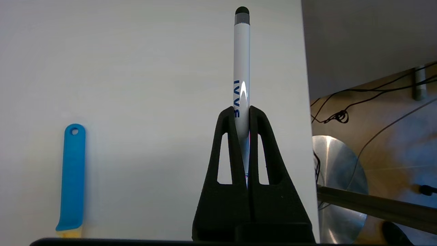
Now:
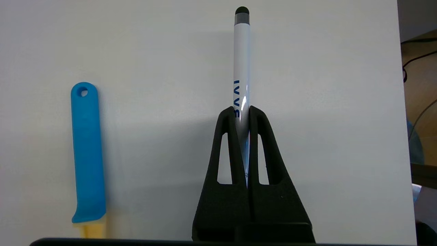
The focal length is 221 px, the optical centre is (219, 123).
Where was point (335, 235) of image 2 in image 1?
out of view
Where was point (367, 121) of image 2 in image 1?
[301, 158]
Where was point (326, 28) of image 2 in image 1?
[272, 83]
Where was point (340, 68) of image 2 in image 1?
[281, 115]
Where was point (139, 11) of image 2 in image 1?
[122, 59]
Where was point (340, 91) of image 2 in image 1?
[280, 133]
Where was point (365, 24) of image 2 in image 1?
[301, 82]
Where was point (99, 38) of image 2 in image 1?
[85, 78]
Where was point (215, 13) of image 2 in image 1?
[184, 66]
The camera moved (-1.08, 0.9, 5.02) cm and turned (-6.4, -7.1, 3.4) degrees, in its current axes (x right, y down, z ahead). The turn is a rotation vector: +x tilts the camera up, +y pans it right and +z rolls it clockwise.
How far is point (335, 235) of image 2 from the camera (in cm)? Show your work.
Match in image 1: out of view, so can't triangulate
Estimated depth ≈ 22.5 cm
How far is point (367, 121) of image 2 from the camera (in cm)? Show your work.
Match in image 1: (301, 158)
Lens distortion: small
With the camera's turn undone = (301, 158) rotated by (6.4, 7.1, -3.4) degrees = (334, 128)
Shift in x = 334 - 367 = -33 px
Pixels from centre = 334 - 219 = 115 px
Depth = (focal length · move right - pixels from centre · move ahead) / shift = (221 · (-1.08) - 115 · 5.02) / (-33) = (-238.68 - 577.3) / (-33) = -815.98 / (-33) = 24.7 cm
